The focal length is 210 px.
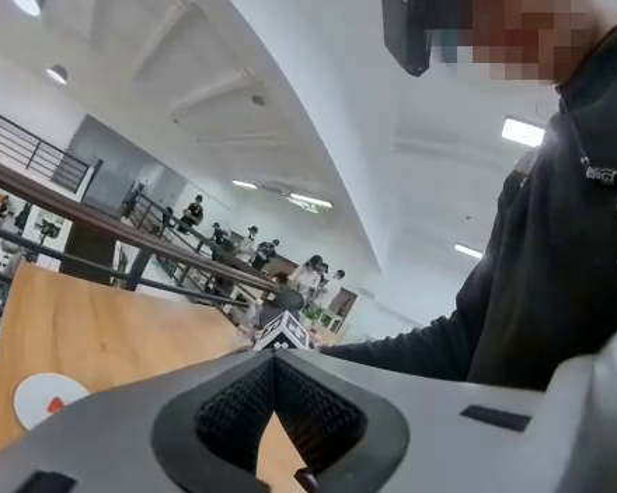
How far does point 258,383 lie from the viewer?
0.089m

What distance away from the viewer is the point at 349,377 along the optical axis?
0.248ft

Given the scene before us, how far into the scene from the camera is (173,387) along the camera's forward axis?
5.9 cm

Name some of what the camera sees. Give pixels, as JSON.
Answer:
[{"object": "plate", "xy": [39, 391]}]

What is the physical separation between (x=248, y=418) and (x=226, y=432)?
0.016 m

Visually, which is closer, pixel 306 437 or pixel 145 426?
pixel 145 426

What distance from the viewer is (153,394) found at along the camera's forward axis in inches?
2.08

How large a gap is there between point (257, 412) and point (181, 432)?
0.172 ft

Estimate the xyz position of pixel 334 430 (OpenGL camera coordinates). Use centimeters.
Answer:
(1.2, -7.0, -6.6)

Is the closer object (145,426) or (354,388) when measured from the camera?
(145,426)

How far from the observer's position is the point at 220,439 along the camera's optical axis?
6.1cm

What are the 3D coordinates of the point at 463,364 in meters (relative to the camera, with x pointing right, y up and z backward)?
(0.297, -0.217, -0.331)

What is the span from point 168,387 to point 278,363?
0.171ft

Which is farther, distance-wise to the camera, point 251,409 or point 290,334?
point 290,334

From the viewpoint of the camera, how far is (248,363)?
88mm

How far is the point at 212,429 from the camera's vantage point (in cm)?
5.8

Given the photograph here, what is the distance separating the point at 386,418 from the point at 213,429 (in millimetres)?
61

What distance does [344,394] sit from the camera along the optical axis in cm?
6.6
